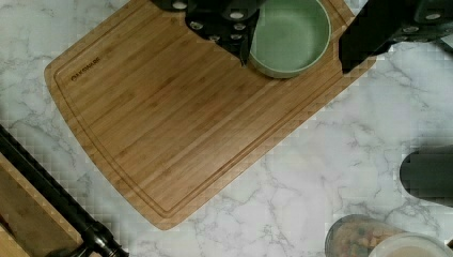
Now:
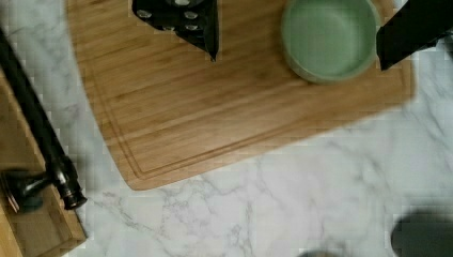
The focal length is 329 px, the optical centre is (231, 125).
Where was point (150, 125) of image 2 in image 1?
[158, 167]
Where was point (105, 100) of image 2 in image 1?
[111, 160]
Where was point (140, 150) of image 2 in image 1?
[157, 192]
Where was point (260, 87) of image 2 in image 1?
[241, 98]
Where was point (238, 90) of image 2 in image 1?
[224, 108]
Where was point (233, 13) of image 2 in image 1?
[195, 44]
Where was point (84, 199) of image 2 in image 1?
[127, 254]
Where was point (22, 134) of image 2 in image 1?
[49, 217]
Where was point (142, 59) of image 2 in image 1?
[131, 112]
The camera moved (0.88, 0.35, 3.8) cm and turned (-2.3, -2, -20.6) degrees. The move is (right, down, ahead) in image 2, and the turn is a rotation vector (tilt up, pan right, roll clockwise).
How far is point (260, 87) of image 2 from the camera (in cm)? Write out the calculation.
In image 1: (241, 98)
Lens distortion: small
With the camera's turn undone = (241, 98) rotated by (2.3, 2, 20.6) degrees = (264, 92)
Disparity in y = 92 - 87 = 5 px, too small to triangulate
Estimated depth ~ 43.2 cm
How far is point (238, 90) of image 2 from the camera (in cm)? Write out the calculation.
In image 1: (224, 108)
Lens distortion: small
With the camera's turn undone = (224, 108) rotated by (2.3, 2, 20.6) degrees = (244, 96)
Disparity in x = 244 - 238 = 6 px, too small to triangulate
Estimated depth ~ 43.1 cm
